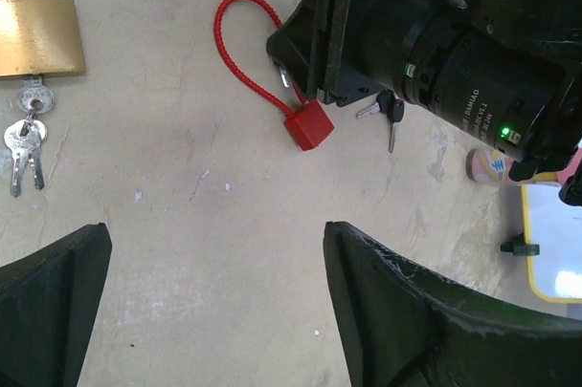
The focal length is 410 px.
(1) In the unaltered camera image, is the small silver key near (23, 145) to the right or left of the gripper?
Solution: left
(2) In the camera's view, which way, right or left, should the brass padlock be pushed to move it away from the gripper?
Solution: left
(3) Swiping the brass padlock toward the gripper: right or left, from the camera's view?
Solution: right
